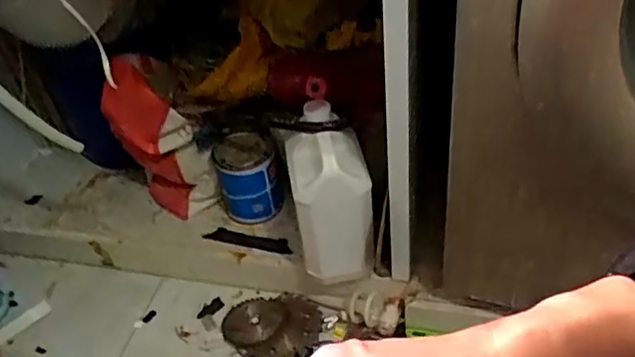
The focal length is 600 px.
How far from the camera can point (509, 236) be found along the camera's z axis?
2.247ft

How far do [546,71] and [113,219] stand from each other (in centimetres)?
76.0

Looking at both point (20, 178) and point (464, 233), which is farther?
point (20, 178)

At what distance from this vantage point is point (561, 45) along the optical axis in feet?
2.007

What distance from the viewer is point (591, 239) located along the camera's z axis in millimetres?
647

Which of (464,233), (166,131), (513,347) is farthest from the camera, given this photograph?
(166,131)

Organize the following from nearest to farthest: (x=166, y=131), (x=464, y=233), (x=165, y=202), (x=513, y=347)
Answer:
(x=513, y=347)
(x=464, y=233)
(x=166, y=131)
(x=165, y=202)

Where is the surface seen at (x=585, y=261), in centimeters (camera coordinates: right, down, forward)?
(30.6, 9.6, 67.7)

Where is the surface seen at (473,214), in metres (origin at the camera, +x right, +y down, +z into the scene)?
(0.179, 0.041, 0.680)

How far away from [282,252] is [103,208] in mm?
372

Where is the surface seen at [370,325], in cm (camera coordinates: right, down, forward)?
(7.9, 21.7, 87.6)

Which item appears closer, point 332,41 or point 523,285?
point 523,285

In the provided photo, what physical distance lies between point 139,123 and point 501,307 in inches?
24.15

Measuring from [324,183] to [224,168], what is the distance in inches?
10.07

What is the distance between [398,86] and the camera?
662 mm

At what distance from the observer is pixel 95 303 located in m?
0.988

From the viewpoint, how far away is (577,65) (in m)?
0.646

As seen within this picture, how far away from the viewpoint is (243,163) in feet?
3.059

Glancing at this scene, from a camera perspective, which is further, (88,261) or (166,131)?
(88,261)

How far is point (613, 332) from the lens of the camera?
287mm

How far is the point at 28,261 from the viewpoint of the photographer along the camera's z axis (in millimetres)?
1080

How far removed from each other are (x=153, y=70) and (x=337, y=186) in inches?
17.51

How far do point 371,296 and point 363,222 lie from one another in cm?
15.9
